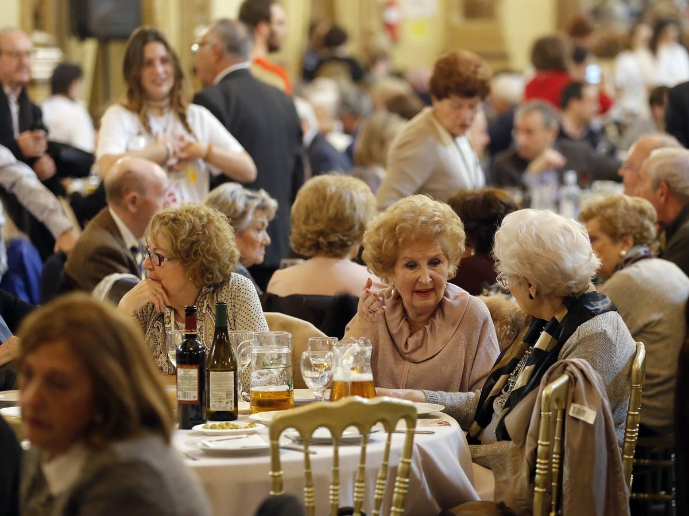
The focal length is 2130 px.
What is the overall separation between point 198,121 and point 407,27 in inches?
804

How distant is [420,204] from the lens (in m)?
6.19

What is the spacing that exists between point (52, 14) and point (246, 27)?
6.51 meters

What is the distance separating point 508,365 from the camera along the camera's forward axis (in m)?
5.71

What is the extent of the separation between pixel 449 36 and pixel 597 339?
24425 mm

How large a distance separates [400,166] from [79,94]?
247 inches

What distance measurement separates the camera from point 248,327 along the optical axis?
613cm

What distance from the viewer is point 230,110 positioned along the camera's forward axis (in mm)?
10029

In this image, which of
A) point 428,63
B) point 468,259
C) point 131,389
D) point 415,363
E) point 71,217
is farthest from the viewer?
point 428,63

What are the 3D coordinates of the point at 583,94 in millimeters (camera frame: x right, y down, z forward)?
(1661, -1139, 14810)

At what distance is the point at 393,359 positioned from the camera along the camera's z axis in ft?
20.0

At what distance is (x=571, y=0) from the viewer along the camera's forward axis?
100 ft

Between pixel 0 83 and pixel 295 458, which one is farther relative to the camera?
pixel 0 83

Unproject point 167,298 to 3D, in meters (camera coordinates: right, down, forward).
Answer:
(-0.50, 0.12, 6.10)

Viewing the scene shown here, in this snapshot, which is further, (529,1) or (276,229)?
(529,1)

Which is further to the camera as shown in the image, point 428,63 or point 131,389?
point 428,63

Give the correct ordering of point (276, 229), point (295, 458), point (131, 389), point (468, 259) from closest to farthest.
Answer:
point (131, 389)
point (295, 458)
point (468, 259)
point (276, 229)

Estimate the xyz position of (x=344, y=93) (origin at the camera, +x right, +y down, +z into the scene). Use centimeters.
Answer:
(0, -141, 1821)

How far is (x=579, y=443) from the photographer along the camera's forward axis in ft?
15.9

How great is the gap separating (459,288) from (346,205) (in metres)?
1.29

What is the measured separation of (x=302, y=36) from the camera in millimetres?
22370

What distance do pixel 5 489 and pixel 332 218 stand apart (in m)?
3.57

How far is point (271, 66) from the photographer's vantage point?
39.4 ft
